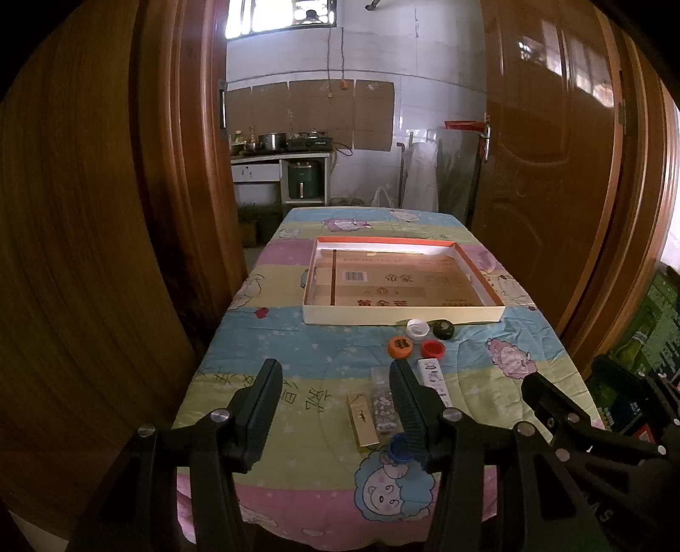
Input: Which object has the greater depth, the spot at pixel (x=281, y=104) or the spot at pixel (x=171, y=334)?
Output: The spot at pixel (x=281, y=104).
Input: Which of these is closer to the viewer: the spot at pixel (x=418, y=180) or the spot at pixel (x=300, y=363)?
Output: The spot at pixel (x=300, y=363).
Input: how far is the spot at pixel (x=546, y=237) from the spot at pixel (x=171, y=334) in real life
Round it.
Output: ~1.0 metres.
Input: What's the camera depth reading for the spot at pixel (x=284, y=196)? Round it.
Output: ~1.8 metres.
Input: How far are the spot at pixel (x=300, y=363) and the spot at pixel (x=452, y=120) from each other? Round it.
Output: ~2.5 metres.
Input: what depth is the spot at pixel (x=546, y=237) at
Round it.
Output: ~0.6 metres.
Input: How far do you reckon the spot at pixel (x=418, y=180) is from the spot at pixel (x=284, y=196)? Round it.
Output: ~1.0 metres.
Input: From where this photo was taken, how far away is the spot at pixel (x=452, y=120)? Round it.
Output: ~1.8 metres.
